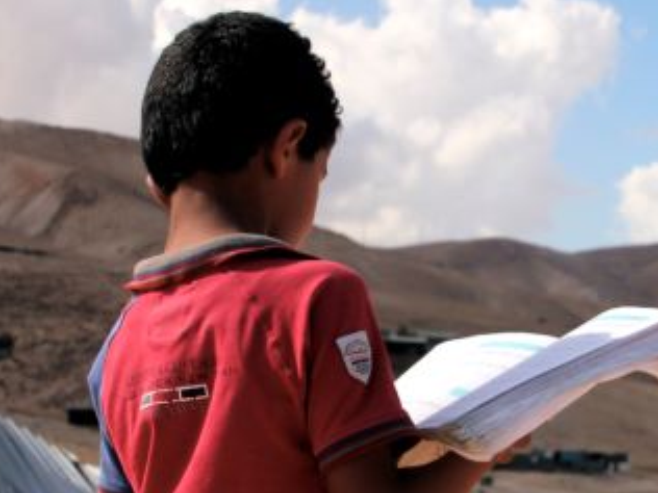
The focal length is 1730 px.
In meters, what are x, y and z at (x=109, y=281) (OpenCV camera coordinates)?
(-5.63, 0.92, 45.31)

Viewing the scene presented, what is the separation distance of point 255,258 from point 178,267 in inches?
4.4

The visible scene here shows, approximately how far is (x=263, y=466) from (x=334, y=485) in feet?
0.32

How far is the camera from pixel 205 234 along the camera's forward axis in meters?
2.27

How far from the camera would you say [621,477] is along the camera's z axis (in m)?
30.7

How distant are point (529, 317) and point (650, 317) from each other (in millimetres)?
60255

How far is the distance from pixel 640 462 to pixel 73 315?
1415 cm

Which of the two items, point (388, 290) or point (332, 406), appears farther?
point (388, 290)

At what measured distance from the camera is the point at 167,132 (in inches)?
90.4

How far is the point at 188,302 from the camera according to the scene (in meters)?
2.18

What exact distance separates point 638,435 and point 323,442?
3580cm

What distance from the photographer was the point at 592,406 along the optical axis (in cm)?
3907

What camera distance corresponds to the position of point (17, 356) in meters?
36.8

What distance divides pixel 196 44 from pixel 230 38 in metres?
0.05

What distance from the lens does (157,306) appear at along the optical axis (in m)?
2.25

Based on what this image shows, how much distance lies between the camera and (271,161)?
2.28 m

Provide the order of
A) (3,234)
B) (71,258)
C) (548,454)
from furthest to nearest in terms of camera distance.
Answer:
(3,234) → (71,258) → (548,454)

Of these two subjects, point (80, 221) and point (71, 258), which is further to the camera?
point (80, 221)

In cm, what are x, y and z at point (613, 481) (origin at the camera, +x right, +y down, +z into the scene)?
(498, 413, 3007)

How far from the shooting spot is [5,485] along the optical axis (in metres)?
11.2

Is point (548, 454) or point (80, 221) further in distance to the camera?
point (80, 221)

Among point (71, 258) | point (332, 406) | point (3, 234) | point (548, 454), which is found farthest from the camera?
point (3, 234)

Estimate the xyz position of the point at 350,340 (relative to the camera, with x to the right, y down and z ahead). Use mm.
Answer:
(26, 111, 2056)
